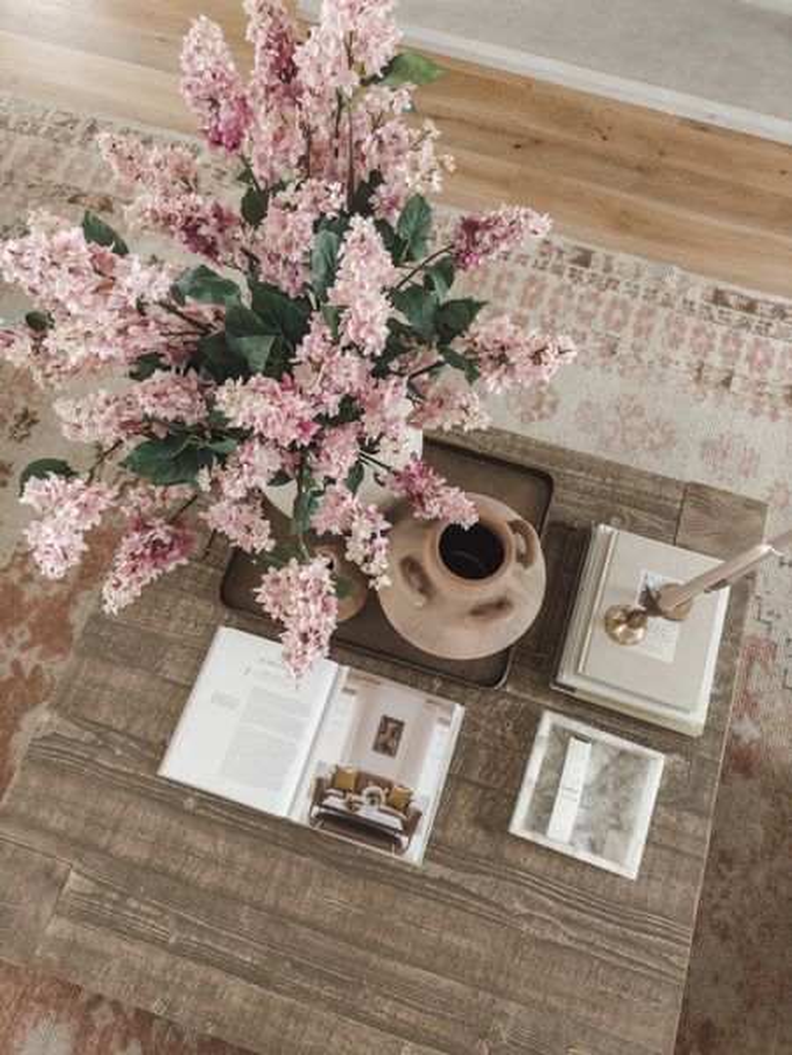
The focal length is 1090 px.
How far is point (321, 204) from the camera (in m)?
1.078
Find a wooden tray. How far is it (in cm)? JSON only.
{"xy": [372, 616], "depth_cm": 157.3}
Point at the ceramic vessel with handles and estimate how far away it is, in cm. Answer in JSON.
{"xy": [463, 581], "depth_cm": 133.1}
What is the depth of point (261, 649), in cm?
155.4
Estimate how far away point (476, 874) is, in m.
1.469
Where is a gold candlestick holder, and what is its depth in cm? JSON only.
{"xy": [639, 616], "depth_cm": 149.9}
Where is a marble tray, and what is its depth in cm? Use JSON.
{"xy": [599, 797], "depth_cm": 149.7}
